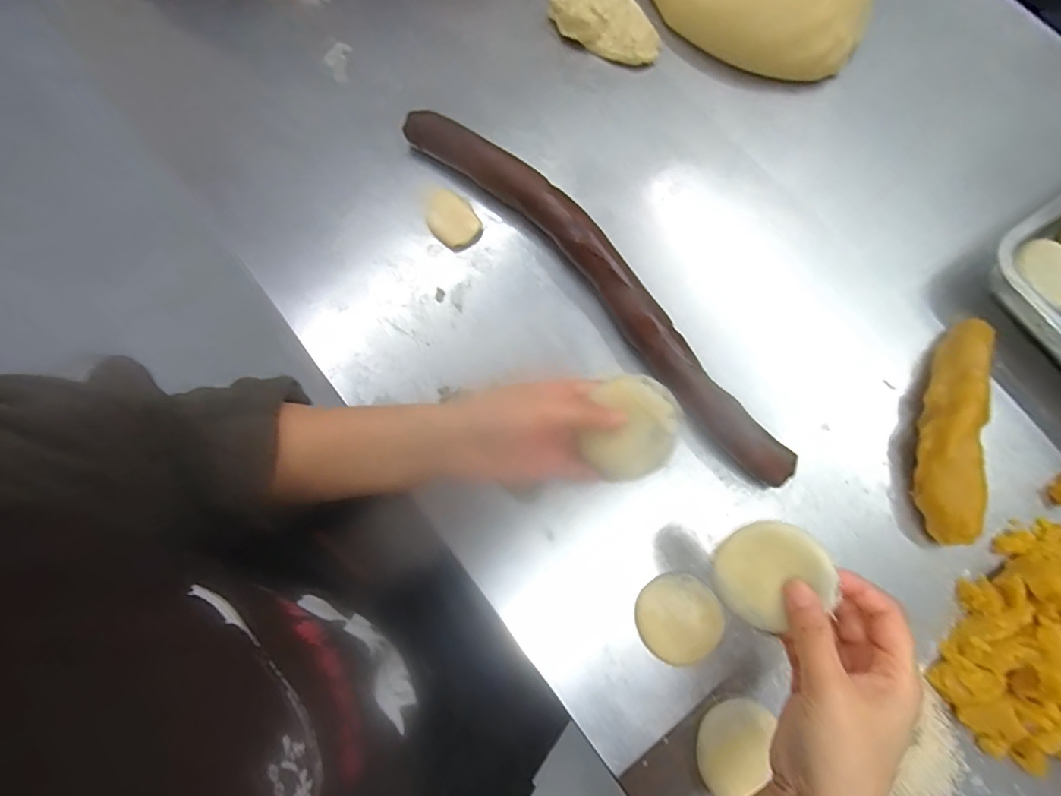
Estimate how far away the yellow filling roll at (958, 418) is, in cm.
40.1
